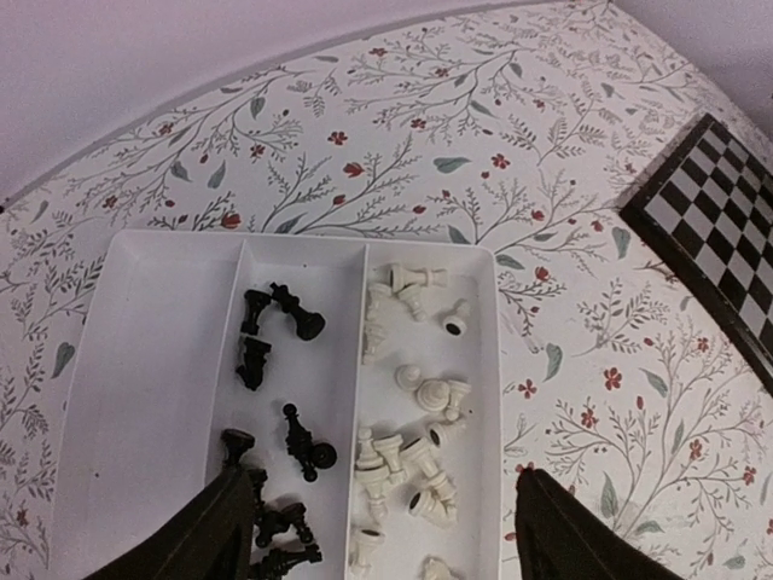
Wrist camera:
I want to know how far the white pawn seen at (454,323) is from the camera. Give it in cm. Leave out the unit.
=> 26.1
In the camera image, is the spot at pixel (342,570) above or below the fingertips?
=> below
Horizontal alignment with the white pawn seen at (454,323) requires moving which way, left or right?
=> right
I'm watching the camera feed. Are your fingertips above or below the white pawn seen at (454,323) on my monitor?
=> below
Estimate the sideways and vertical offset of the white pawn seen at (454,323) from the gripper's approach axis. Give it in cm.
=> right by 4.5, down by 4.7
